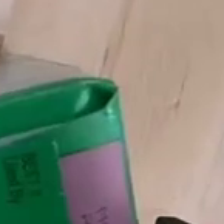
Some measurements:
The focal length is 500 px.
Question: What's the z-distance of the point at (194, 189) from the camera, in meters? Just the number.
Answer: 0.221

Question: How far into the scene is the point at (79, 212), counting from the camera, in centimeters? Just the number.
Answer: 7.6

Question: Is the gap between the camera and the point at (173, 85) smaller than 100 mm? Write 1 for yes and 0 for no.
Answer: 0

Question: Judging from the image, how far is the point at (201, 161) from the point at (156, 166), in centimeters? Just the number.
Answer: 1.9

